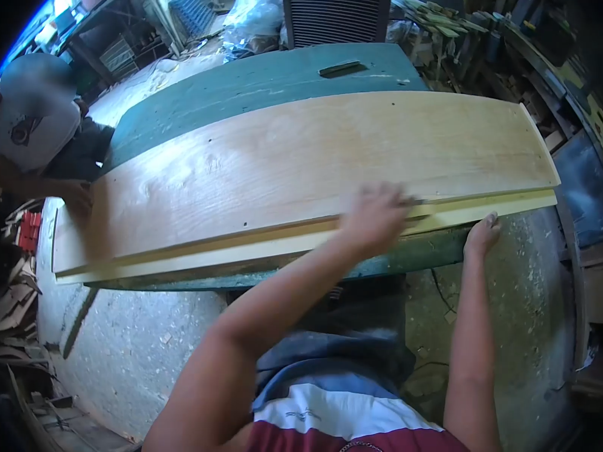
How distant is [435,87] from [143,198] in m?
1.925

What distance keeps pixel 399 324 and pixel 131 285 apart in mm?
714

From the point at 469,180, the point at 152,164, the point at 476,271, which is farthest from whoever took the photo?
the point at 152,164

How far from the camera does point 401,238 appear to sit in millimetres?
430

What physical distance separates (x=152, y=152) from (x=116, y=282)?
377 millimetres

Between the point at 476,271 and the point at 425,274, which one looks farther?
the point at 425,274

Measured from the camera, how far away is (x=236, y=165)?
468 millimetres

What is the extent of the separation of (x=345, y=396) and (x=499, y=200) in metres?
0.550

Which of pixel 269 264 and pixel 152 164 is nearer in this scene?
pixel 269 264

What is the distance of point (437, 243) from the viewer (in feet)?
1.378

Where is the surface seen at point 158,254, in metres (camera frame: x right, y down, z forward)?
(-0.331, 0.061, 0.455)

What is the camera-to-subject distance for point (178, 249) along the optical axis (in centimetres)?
44.8

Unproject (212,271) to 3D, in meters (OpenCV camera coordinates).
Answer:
(-0.187, 0.094, 0.453)

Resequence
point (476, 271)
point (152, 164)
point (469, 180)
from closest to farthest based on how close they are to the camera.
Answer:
point (476, 271) < point (469, 180) < point (152, 164)

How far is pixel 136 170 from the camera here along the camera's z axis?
0.521 meters

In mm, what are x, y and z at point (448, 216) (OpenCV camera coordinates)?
(301, -22, 408)

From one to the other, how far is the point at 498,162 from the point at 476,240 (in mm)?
239

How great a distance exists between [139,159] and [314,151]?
50.7 centimetres

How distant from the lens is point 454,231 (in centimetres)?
42.4

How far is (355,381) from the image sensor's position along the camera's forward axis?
1.040 feet

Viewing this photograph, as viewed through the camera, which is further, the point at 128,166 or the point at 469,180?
the point at 128,166

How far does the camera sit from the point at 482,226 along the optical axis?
0.374 metres

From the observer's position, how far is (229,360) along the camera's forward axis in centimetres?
25.0
